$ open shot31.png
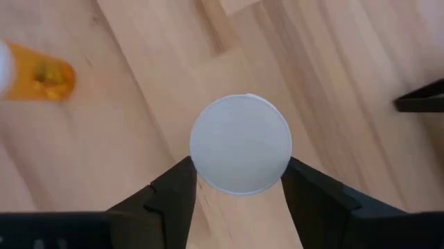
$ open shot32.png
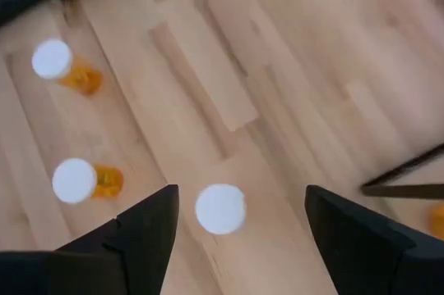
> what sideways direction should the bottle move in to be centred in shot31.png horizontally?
Right
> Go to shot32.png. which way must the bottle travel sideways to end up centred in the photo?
Right
